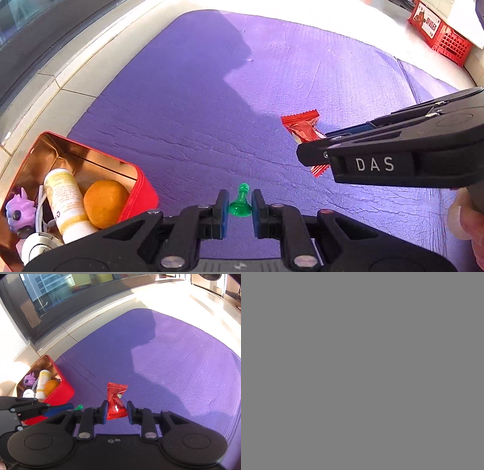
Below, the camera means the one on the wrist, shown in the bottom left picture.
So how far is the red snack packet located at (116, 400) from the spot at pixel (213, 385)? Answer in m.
Approximately 0.287 m
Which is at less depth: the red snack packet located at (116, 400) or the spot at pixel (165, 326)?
The red snack packet located at (116, 400)
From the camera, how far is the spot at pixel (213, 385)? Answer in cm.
Approximately 23.0 cm
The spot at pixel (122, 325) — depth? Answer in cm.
Approximately 44.4 cm
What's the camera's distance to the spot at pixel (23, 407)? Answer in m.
Approximately 0.112 m
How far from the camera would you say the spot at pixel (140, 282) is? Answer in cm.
Approximately 70.9 cm
